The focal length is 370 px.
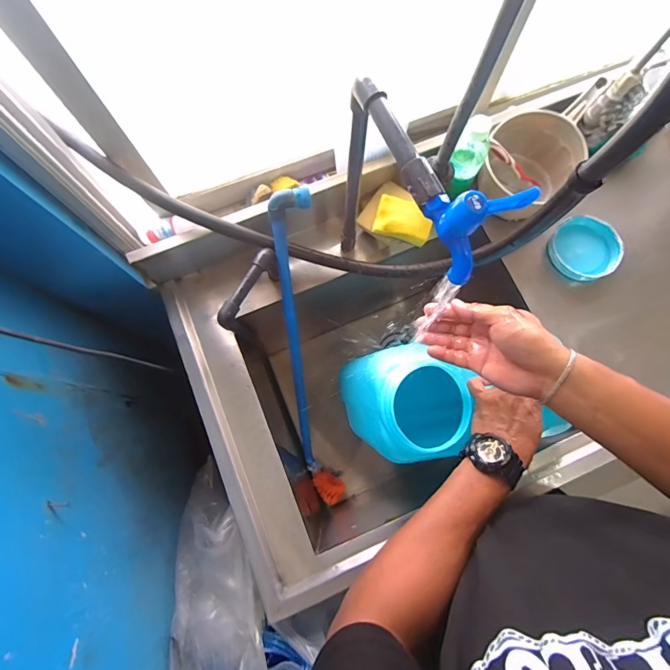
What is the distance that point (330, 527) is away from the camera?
0.873 metres

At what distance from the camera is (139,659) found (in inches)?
20.30

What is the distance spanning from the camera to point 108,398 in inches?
26.96

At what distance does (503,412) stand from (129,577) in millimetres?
583

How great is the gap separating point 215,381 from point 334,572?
36.3cm

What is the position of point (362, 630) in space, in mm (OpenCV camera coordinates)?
(24, 255, 323)

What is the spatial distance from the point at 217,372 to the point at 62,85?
1.434 ft

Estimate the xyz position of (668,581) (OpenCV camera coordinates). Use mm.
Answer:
(229, 169, 257)

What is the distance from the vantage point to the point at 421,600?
0.350m

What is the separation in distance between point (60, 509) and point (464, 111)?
0.729 meters

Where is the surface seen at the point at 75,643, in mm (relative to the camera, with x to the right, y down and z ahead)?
(-303, 360, 436)

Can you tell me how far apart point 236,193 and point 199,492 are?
2.036 ft

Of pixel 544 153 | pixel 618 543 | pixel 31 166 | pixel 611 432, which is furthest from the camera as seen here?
pixel 544 153

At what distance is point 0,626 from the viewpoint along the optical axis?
36.4 cm

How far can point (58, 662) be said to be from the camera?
0.409m

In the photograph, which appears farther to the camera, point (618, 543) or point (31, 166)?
point (31, 166)

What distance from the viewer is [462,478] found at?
0.437 m

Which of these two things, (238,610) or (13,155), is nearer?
(13,155)

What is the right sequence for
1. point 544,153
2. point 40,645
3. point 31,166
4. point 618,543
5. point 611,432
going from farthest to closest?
point 544,153
point 31,166
point 40,645
point 611,432
point 618,543

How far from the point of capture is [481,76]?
1.390 feet

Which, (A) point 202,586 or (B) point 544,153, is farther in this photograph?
(B) point 544,153

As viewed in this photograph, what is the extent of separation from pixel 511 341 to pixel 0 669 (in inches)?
22.88

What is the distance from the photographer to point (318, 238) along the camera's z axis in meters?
0.747
